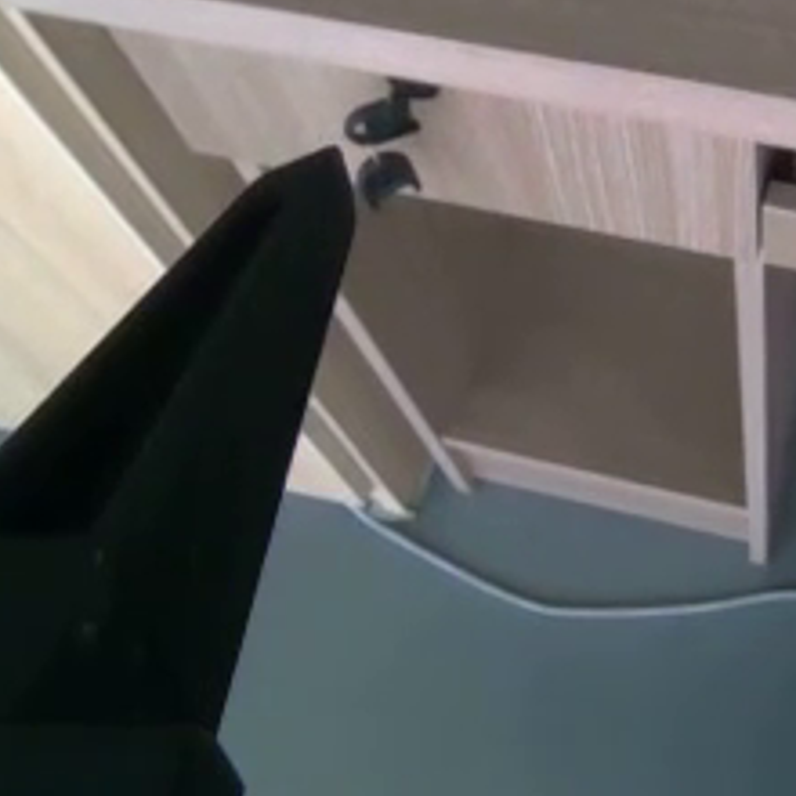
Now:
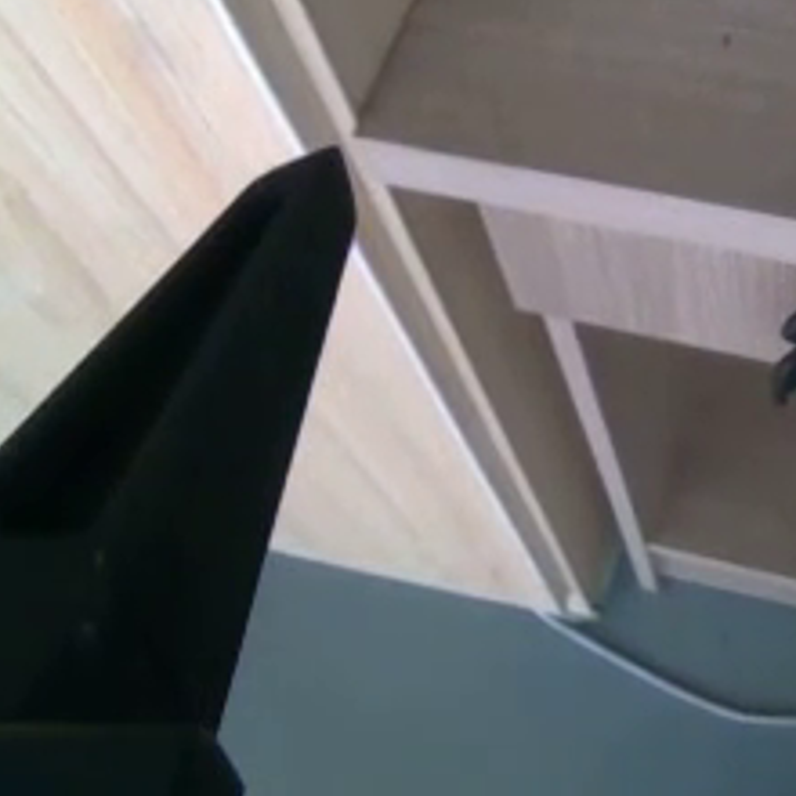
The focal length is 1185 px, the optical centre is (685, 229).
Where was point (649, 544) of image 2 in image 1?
[443, 438]
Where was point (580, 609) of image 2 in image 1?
[392, 507]
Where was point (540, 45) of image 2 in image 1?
out of view
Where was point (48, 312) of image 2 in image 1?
out of view
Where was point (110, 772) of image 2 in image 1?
on the gripper
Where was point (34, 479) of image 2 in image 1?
on the gripper
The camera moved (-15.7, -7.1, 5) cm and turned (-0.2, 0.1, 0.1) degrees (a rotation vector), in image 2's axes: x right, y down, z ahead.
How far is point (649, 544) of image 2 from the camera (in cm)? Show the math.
Same point in image 1: (443, 438)
Lens distortion: small
With the camera's turn undone = (443, 438) rotated by (0.2, -0.1, -0.1) degrees = (441, 434)
Parallax in x = 441 − 649 = -208 px
Pixels from centre = 441 − 685 = -244 px
Depth = (focal length × move right − pixels from centre × move ahead) ÷ parallax = (1185 × (-15.7) − (-244) × 5) ÷ (-208) = (-18604.5 − (-1220)) ÷ (-208) = -17384.5 ÷ (-208) = 83.6 cm
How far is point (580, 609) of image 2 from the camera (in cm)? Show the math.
Same point in image 1: (392, 507)
Lens distortion: small
With the camera's turn undone = (392, 507) rotated by (0.2, -0.1, -0.1) degrees = (391, 503)
Parallax in x = 391 − 580 = -189 px
Pixels from centre = 391 − 685 = -294 px
Depth = (focal length × move right − pixels from centre × move ahead) ÷ parallax = (1185 × (-15.7) − (-294) × 5) ÷ (-189) = (-18604.5 − (-1470)) ÷ (-189) = -17134.5 ÷ (-189) = 90.7 cm
